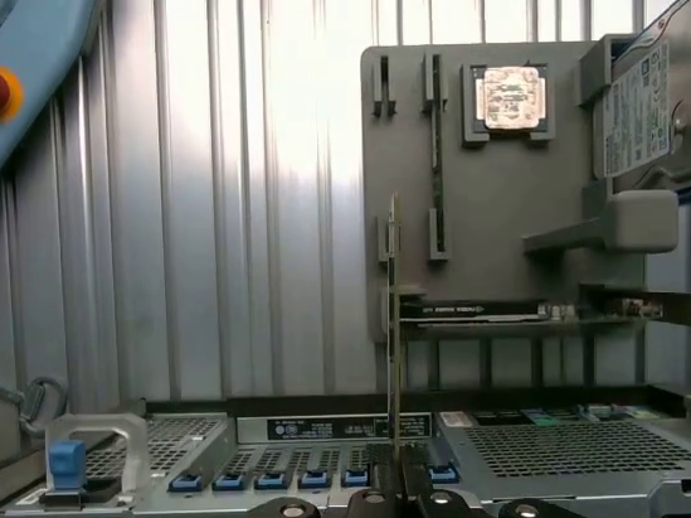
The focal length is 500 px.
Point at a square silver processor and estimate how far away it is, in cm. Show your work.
Pixel: (514, 95)
Opposite edges: (514, 67), (514, 129)
Apparent size = 129 − 67 = 62 px
Physical size ≈ 4.3 cm
Depth = focal length × physical size ÷ apparent size = 500 × 4.3 ÷ 62 = 34.7 cm
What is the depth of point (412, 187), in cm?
36.3
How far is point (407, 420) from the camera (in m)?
0.362
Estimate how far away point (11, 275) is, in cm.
37.3
